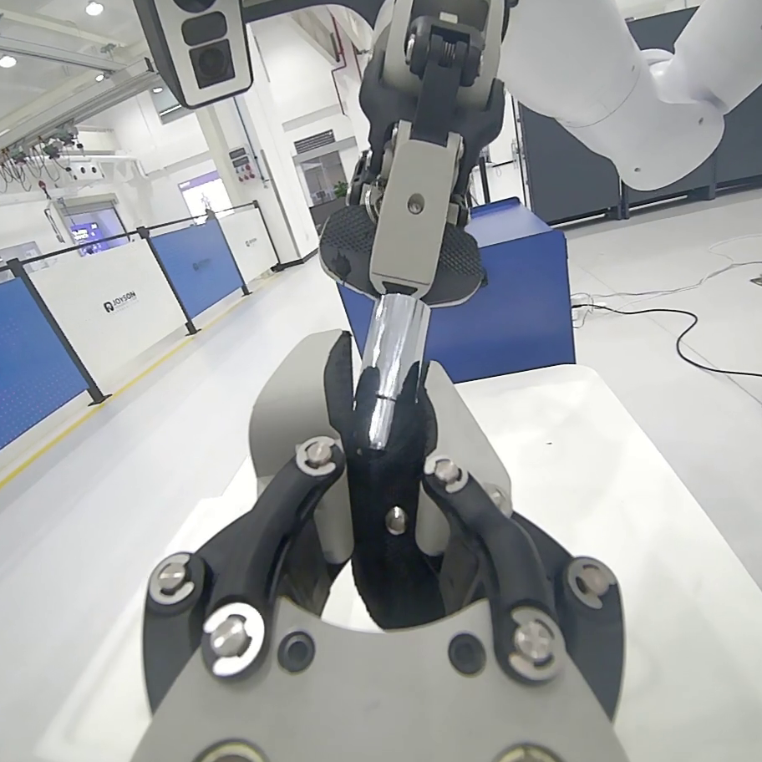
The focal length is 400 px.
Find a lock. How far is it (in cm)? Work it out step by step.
Pixel: (397, 331)
Opposite edges: (372, 448), (406, 294)
Span in pixels = sqrt((406 - 372)^2 + (448 - 294)^2) = 158 px
Real span ≈ 5.0 cm
Distance = focal length * real span / span in pixels = 400 * 5.0 / 158 = 12.7 cm
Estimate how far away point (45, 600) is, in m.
1.333
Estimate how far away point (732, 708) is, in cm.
23.6
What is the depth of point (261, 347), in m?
3.281
